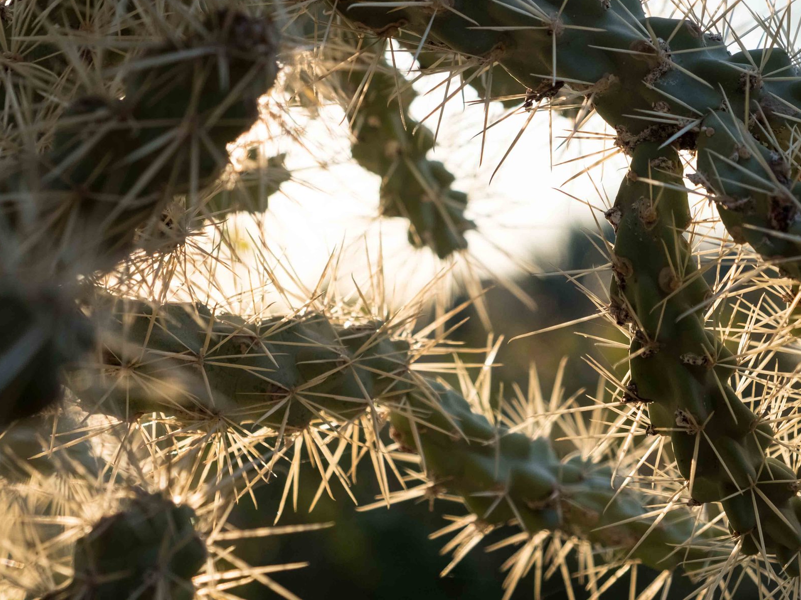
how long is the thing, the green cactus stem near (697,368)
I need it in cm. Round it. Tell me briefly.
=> Around 15 cm long.
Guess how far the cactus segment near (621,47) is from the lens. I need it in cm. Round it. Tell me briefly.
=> 42 cm or so.
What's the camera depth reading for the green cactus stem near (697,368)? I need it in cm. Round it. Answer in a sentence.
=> It's about 41 cm away.
